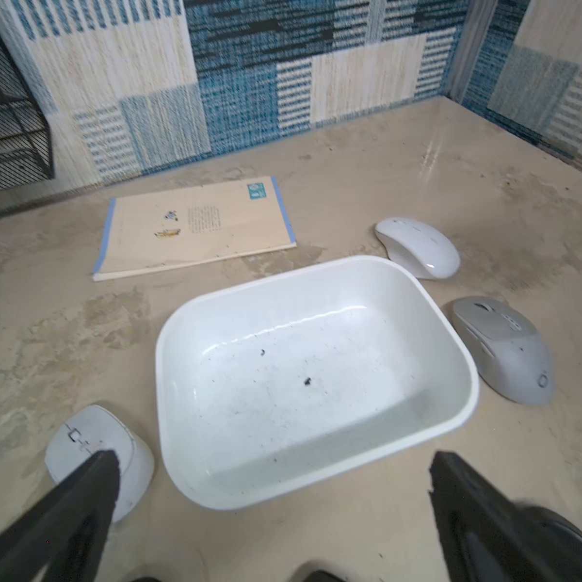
Question: how far ahead of the gripper tips is the white mouse at (420, 249) along its axis
Use a full sentence.
Answer: Projected onto the approach axis, the distance from the fingertips to the white mouse at (420, 249) comes to 11.8 inches.

Question: Would the hand remain short of the grey mouse at (501, 338) following a 4 inches forward move along its axis?
Answer: yes

Question: How far in the gripper's pointing direction does the shallow white plastic storage box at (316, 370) lie beyond the fingertips? Use a full sentence.
Answer: Along the tool axis, the shallow white plastic storage box sits beyond the tool tip by 7.5 inches.

Question: The shallow white plastic storage box sits on which side of the fingers, left or right? Use a full sentence.
Answer: Relative to the end effector, the shallow white plastic storage box falls on the right.

